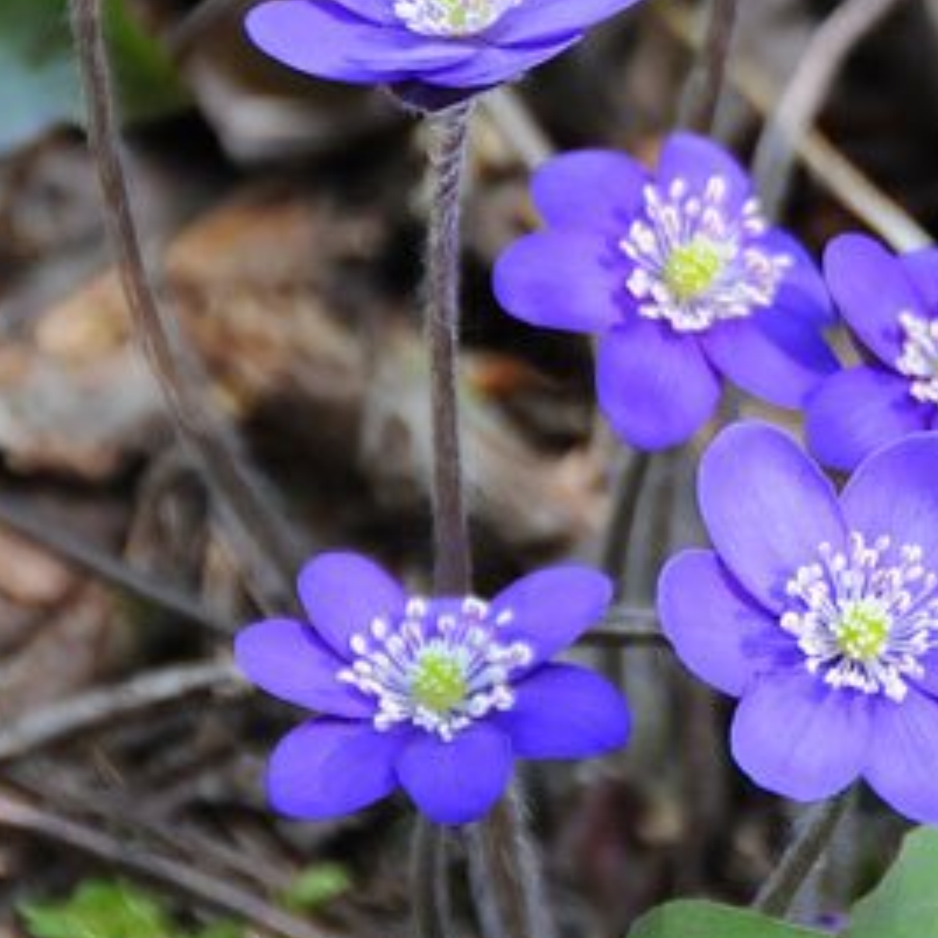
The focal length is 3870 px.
Please estimate how far the flower petal located at (344,43) lies from the flower stem located at (141,295). A rough figure will do. Write numbers in words.
Answer: Four centimetres
Depth estimate for the flower stem located at (141,295), please. A rough figure will do. Write numbers in words.
Answer: Twenty-five centimetres
Not the pixel distance, the real one: how far is pixel (880,547) from pixel (446,719)? A rough figure will do. Write numbers in words.
Answer: Three centimetres
Along the viewing direction, how far away is pixel (446,719)? A rough figure will do. Write numbers in words.
Answer: Twenty-two centimetres
From where the camera is, is pixel (880,547) the more distant one compared to pixel (89,502)? (yes/no)
Answer: No
